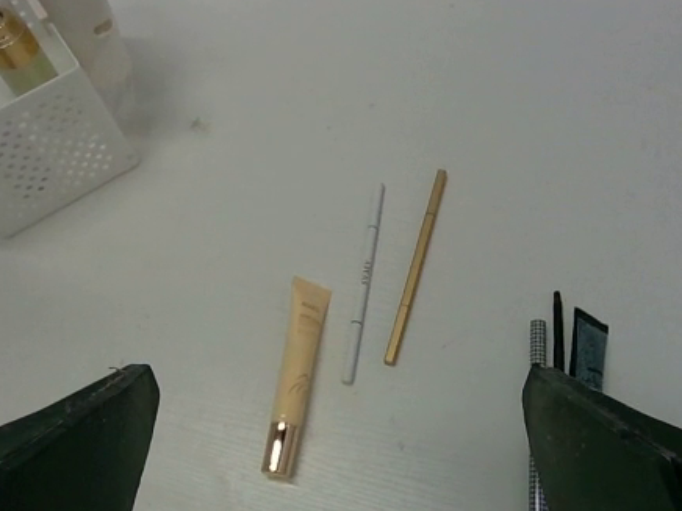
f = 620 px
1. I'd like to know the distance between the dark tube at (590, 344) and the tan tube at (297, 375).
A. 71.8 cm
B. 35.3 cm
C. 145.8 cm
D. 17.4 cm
D.
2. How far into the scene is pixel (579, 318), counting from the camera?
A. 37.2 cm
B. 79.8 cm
A.
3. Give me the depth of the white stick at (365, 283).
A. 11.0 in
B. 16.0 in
B.
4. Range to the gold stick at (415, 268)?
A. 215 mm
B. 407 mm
B.
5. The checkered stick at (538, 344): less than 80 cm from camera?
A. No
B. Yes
B.
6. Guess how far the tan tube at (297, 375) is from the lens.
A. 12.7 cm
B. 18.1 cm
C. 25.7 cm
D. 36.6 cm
D.
